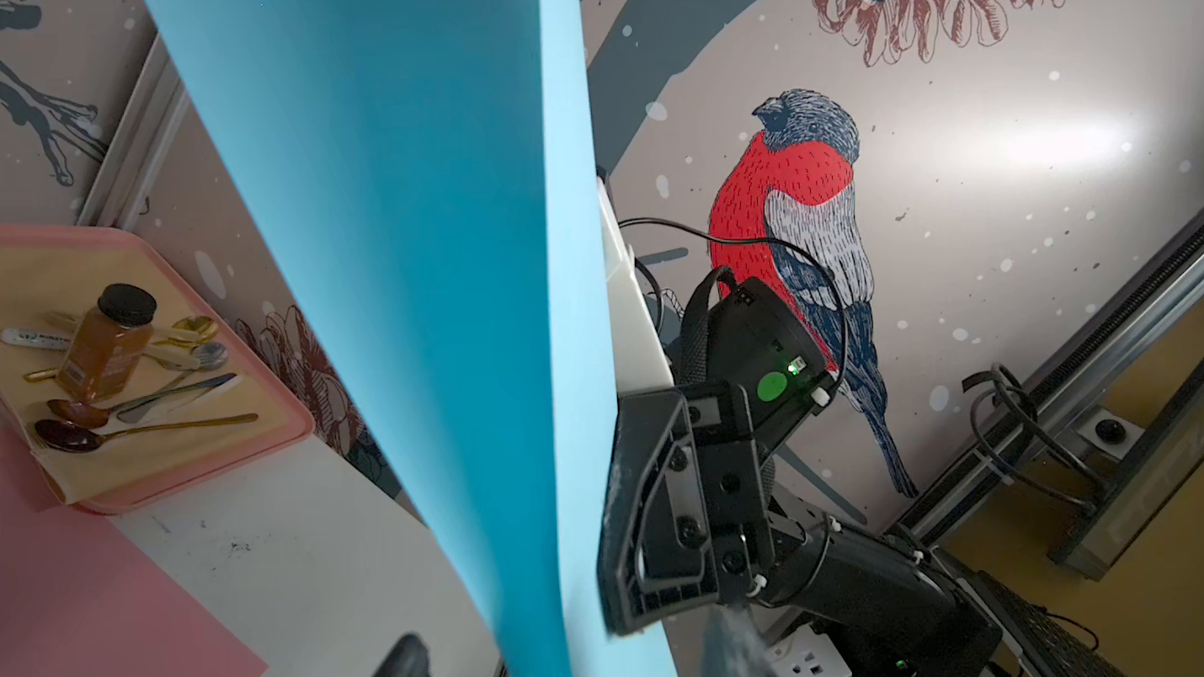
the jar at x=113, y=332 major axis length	0.113 metres
